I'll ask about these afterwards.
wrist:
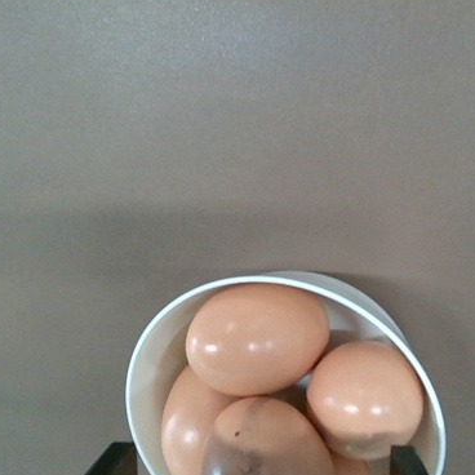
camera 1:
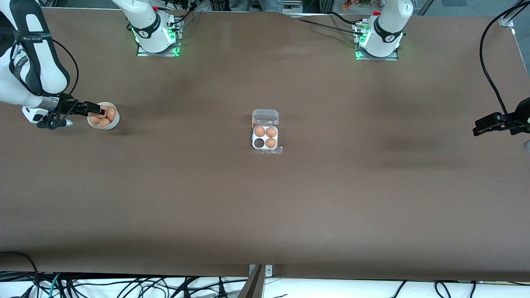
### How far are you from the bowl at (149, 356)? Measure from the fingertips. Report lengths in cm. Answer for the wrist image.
6.4 centimeters

